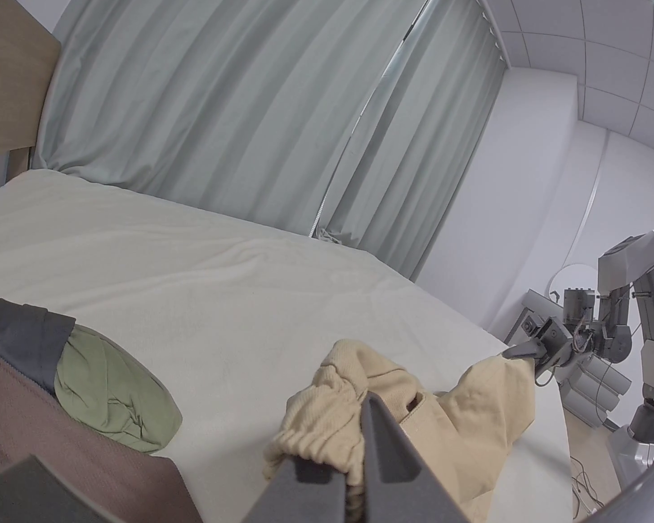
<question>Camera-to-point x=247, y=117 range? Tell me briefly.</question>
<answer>It's 93 cm away.</answer>
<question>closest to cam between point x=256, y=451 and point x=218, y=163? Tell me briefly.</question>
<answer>That's point x=256, y=451.</answer>
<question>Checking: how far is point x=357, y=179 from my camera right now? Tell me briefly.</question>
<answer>141 cm.</answer>
